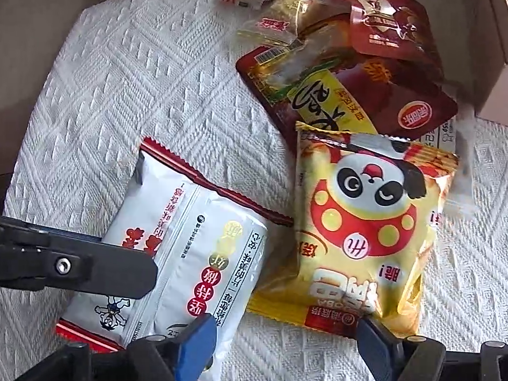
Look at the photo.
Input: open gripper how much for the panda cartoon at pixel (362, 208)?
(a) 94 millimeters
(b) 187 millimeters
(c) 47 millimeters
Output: c
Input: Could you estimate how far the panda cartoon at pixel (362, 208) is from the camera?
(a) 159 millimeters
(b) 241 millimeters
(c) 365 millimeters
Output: a
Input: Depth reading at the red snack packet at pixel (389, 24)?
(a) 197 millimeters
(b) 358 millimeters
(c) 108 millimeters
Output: a
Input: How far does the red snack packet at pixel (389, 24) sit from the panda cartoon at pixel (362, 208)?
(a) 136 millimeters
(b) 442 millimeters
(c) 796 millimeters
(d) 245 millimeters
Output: a
